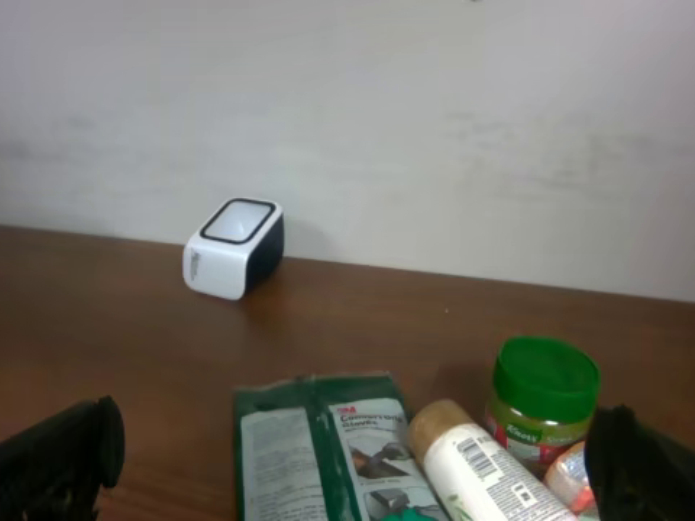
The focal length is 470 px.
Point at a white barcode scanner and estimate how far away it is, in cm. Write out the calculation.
Location: (233, 246)
Edge pixels: (184, 249), (284, 249)
Apparent size = 284 - 184 = 100 px
Physical size ~ 12.7 cm
Distance from the camera = focal length * physical size / apparent size = 470 * 12.7 / 100 = 59.7 cm
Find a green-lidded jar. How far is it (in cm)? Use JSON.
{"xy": [545, 401], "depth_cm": 29.3}
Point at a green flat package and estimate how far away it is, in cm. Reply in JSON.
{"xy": [320, 447], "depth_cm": 33.3}
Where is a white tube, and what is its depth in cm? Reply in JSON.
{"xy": [487, 466], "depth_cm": 28.5}
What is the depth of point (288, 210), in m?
0.653
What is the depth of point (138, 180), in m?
0.687
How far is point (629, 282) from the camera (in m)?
0.589
